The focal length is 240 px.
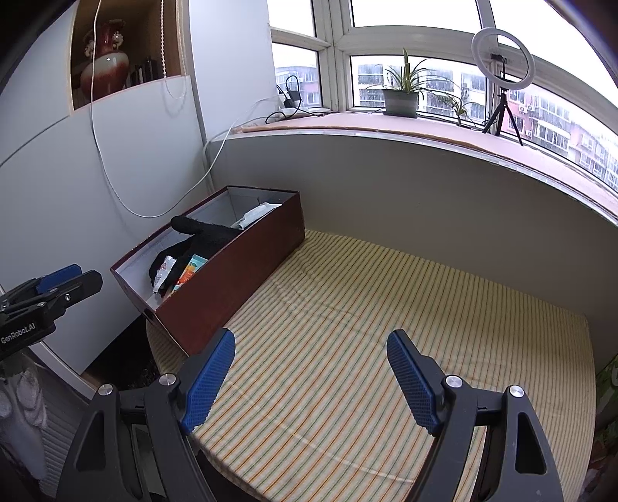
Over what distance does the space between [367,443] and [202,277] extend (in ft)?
0.843

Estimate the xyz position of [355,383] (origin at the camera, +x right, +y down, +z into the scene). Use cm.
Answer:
(5.1, 12.5, 23.5)

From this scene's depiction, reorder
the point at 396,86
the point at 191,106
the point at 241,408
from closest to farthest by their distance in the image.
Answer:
the point at 241,408 < the point at 191,106 < the point at 396,86

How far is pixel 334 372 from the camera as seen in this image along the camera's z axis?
0.820 feet

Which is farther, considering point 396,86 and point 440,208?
point 396,86

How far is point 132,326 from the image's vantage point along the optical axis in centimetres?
49.8

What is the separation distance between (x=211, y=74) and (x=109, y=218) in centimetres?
43.0

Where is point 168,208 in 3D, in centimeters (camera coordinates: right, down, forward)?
(-34.4, -14.7, 50.0)

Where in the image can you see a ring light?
(502, 58)

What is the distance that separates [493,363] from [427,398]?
25.5cm

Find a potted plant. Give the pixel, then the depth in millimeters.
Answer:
(401,98), 698 millimeters

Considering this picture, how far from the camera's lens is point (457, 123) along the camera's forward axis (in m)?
0.664

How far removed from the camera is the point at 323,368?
25.5 cm

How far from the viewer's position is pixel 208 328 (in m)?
0.293

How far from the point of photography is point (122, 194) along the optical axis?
38.2 cm

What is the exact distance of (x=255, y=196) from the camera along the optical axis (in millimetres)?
457

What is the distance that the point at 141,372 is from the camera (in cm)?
54.4

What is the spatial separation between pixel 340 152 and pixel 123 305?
588 millimetres

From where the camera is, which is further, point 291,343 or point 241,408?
point 291,343
